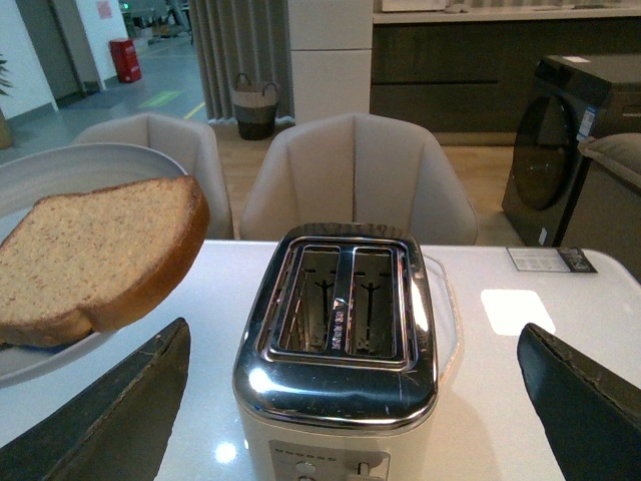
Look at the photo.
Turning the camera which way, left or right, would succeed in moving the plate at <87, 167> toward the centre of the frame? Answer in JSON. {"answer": "left"}
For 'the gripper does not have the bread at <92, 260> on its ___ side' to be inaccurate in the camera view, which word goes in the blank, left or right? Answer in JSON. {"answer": "left"}
